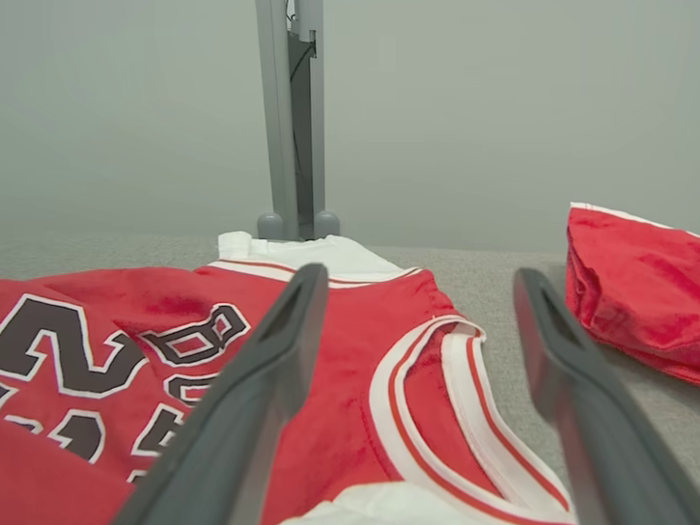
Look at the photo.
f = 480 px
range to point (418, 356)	26 cm.
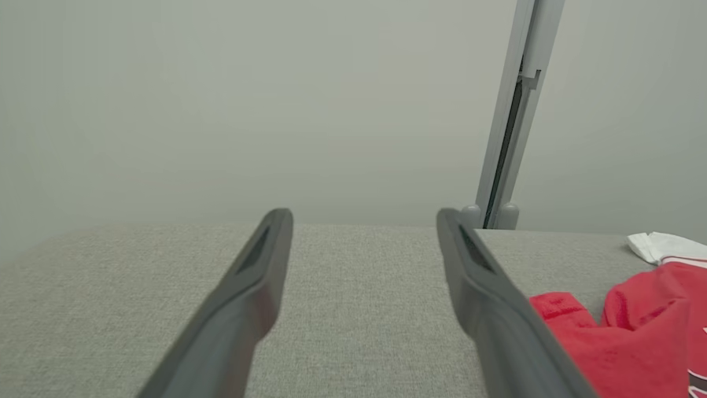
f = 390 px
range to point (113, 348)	26 cm.
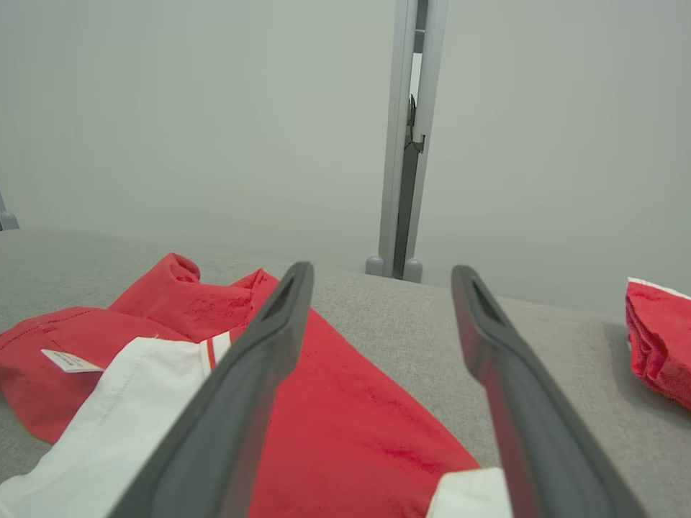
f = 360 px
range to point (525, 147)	61 cm.
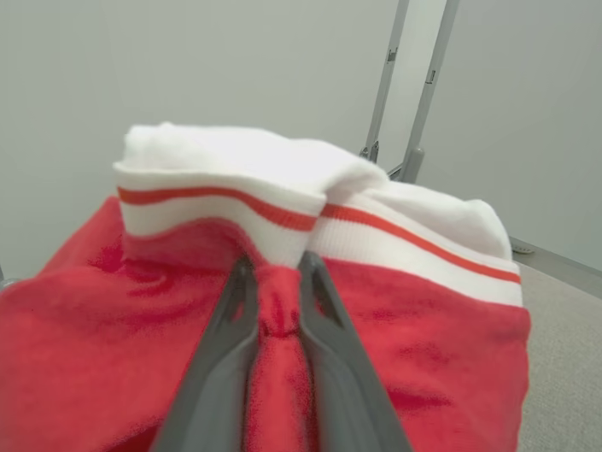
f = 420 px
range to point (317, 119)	94 cm.
